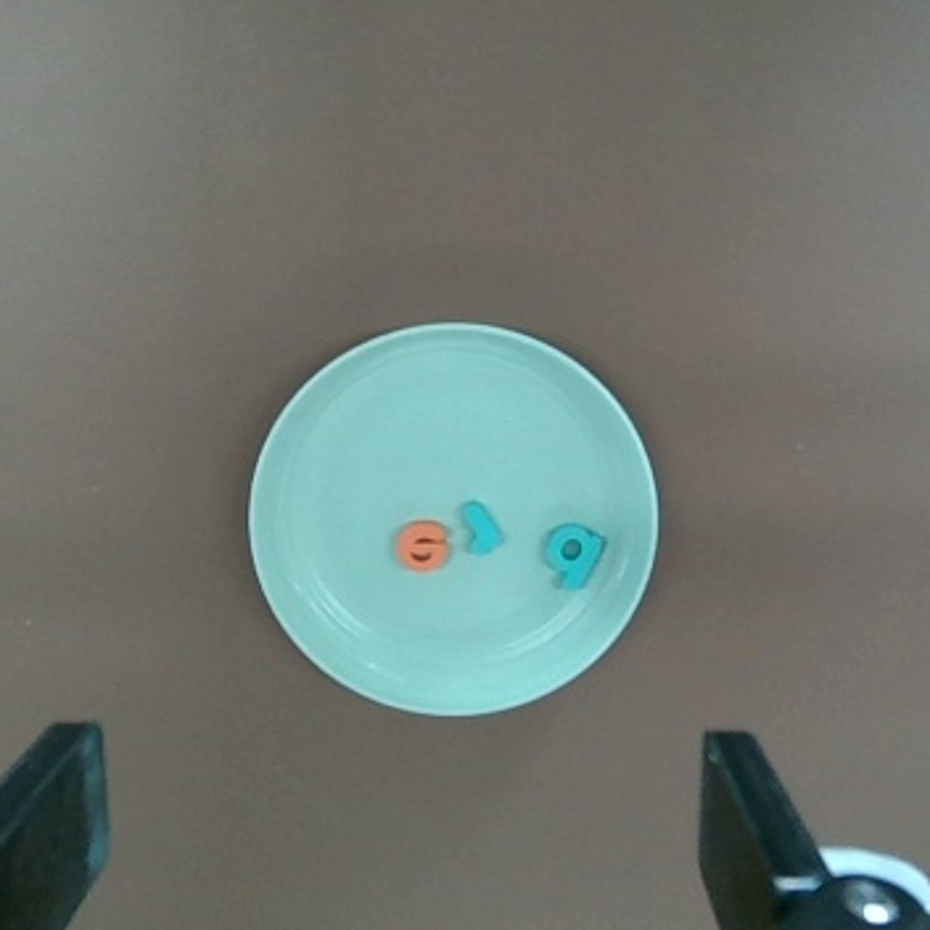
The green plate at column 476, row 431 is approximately 8 in in width.
